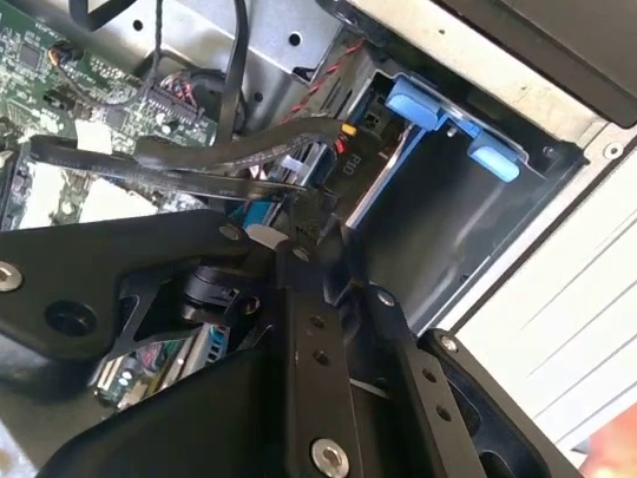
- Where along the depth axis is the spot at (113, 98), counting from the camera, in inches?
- Somewhere near 11.2in.
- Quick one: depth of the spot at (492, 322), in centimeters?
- 37.6cm, roughly.
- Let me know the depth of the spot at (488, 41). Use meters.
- Roughly 0.125m from the viewpoint.
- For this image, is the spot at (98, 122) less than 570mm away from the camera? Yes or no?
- yes
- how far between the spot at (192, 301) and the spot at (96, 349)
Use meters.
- ~0.042m
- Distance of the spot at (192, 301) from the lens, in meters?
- Close to 0.109m.
